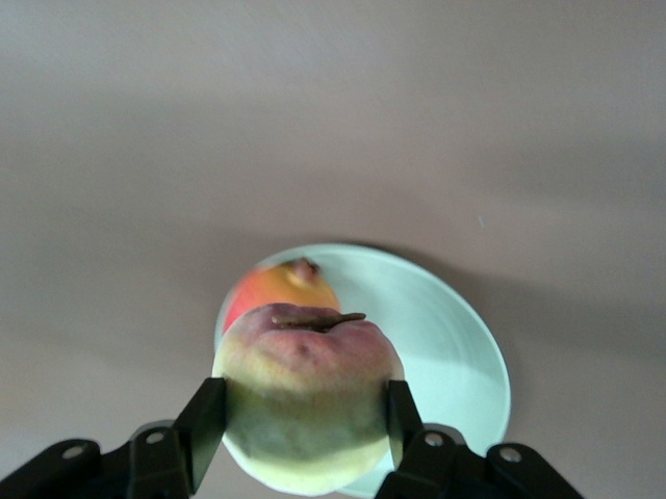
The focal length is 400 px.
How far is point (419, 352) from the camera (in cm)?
29.7
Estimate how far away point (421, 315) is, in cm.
28.5
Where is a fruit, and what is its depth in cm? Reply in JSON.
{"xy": [306, 369], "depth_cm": 13.8}
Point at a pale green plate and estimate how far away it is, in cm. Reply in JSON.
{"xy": [456, 376], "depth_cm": 29.3}
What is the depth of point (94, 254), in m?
0.361
